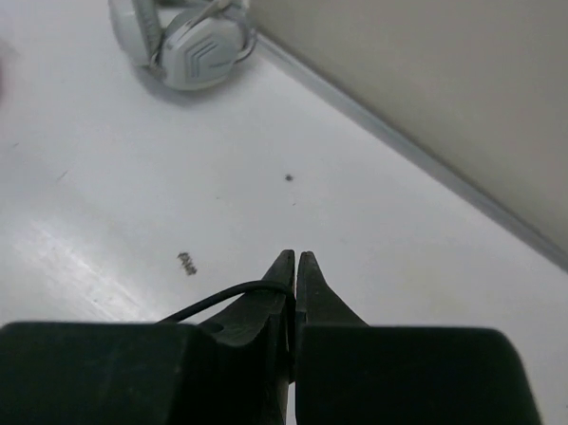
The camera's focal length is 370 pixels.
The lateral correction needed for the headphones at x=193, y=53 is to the left.
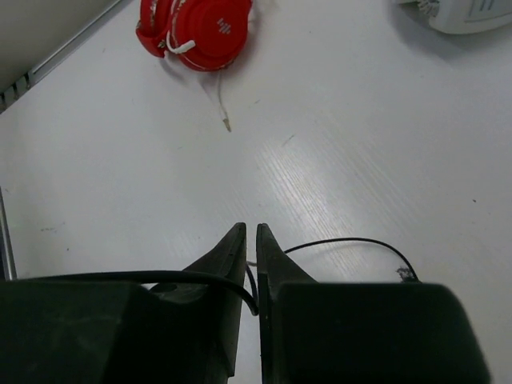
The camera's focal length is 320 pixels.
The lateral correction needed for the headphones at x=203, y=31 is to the left.
